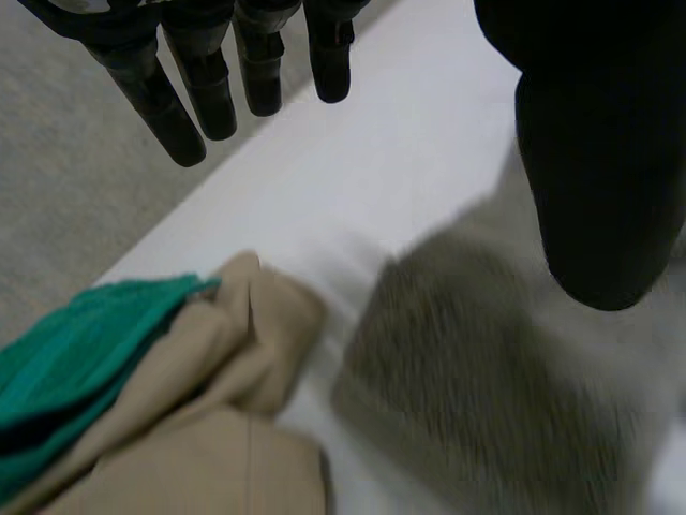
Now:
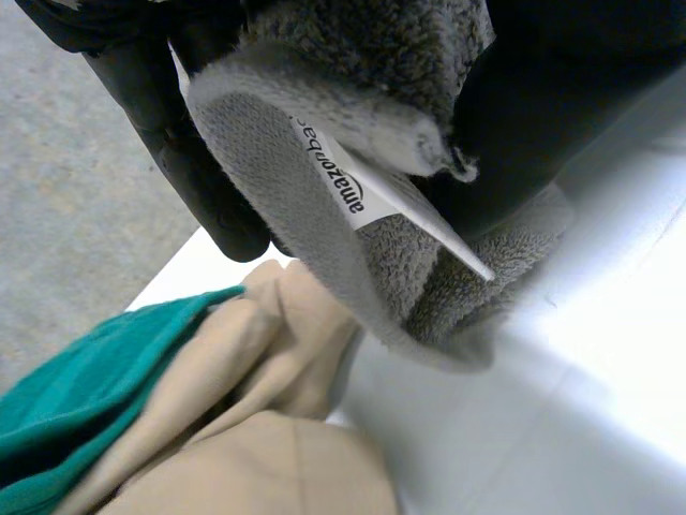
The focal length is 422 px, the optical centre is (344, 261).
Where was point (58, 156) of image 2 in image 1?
[46, 117]
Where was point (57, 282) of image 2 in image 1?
[40, 241]
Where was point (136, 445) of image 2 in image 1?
[109, 432]
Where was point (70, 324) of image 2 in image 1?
[50, 282]
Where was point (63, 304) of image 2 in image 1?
[45, 262]
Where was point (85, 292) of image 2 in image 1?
[67, 252]
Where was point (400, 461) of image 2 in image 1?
[336, 464]
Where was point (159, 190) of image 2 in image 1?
[147, 159]
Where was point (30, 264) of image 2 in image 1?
[13, 221]
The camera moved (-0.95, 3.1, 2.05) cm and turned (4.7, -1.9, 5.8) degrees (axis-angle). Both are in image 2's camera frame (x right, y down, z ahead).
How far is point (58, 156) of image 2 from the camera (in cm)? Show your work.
Match in image 1: (46, 117)
Lens distortion: small
Without the rotation = (46, 117) rotated by (-4.7, 1.9, -5.8) degrees = (62, 186)
Parallax in y = 186 - 156 = 30 px
Pixels from centre = 186 - 261 = -75 px
Depth = (focal length * move down - pixels from centre * move ahead) / parallax = (422 * 3.1 - (-75) * 2.05) / 30 = (1308.2 - (-153.75)) / 30 = 1461.95 / 30 = 48.7 cm
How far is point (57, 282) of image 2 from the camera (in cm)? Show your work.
Match in image 1: (40, 241)
Lens distortion: small
Without the rotation = (40, 241) rotated by (-4.7, 1.9, -5.8) degrees = (61, 305)
Parallax in y = 305 - 282 = 23 px
Pixels from centre = 305 - 261 = 44 px
Depth = (focal length * move down - pixels from centre * move ahead) / parallax = (422 * 3.1 - 44 * 2.05) / 23 = (1308.2 - 90.2) / 23 = 1218 / 23 = 53.0 cm
